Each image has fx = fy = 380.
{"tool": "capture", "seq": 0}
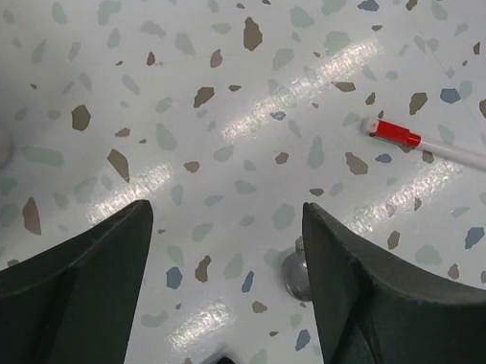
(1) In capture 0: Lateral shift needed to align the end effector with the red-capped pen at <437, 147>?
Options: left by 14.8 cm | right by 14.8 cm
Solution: right by 14.8 cm
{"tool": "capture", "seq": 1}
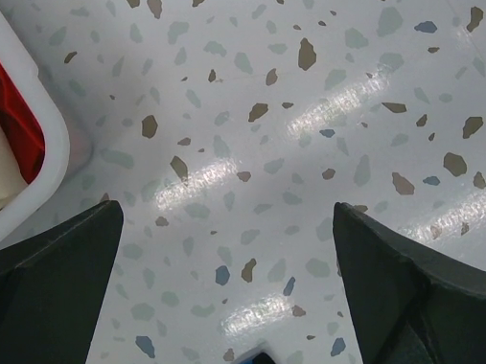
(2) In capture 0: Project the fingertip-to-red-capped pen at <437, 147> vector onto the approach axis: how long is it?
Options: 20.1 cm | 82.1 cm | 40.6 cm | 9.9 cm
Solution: 9.9 cm
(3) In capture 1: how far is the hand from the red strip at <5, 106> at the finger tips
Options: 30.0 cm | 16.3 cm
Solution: 16.3 cm
